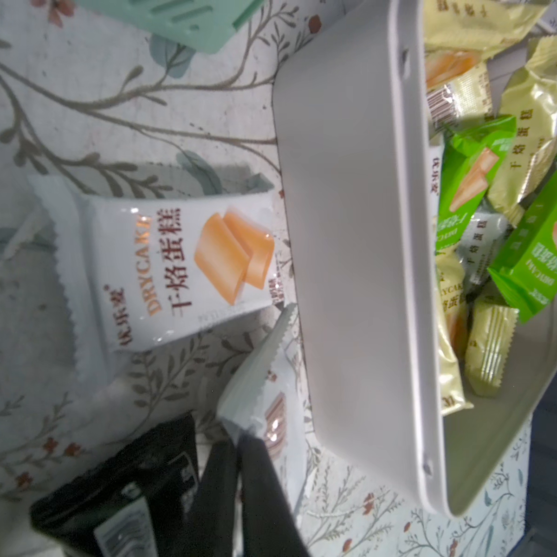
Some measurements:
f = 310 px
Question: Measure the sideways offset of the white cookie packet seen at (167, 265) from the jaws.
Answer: 0.020 meters left

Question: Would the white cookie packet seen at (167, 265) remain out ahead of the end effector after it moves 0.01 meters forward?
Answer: Yes

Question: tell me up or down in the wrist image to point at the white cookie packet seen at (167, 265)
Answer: Up

